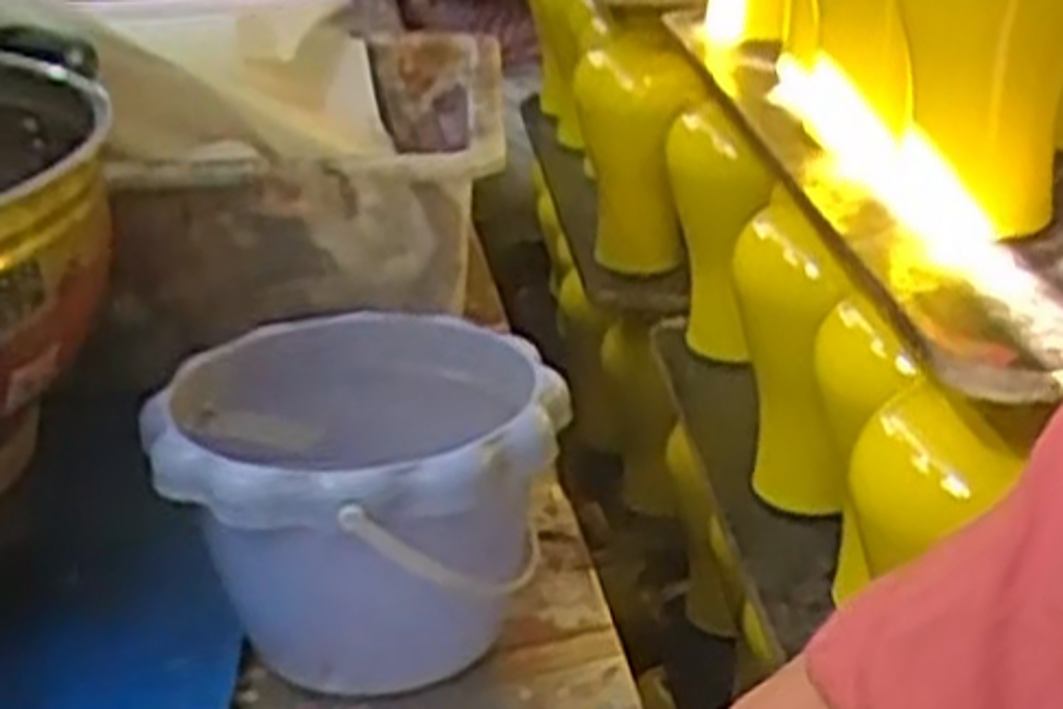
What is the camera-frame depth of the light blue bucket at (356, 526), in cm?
65.6
